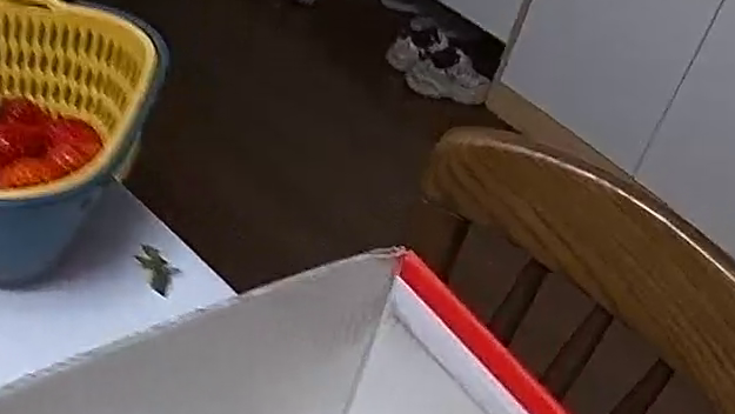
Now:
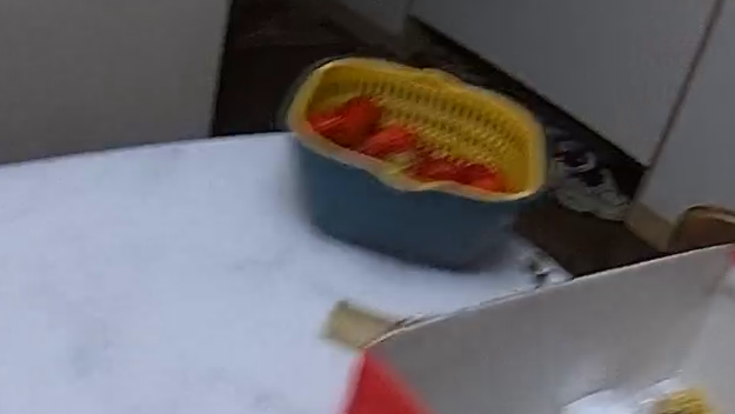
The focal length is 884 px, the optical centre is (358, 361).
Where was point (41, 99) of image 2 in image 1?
out of view
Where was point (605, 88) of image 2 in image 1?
out of view
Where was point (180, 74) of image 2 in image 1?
out of view
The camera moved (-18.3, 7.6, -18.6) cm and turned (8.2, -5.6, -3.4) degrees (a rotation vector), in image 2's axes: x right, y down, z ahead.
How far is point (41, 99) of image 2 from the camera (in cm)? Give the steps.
Match in image 1: out of view, so can't triangulate
Estimated depth ≈ 128.4 cm
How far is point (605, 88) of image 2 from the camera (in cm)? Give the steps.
Match in image 1: out of view, so can't triangulate
Estimated depth ≈ 225.7 cm
